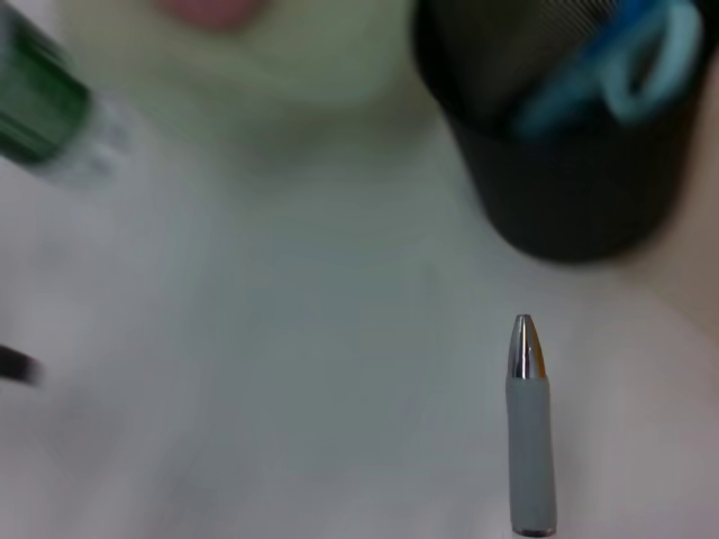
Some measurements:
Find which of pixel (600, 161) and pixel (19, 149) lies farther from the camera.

pixel (19, 149)

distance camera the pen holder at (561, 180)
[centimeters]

19.9

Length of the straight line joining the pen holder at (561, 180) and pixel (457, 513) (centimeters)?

13.4

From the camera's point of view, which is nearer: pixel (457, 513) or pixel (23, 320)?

pixel (457, 513)

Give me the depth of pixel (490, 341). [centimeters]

27.3

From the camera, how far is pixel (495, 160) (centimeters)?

19.9

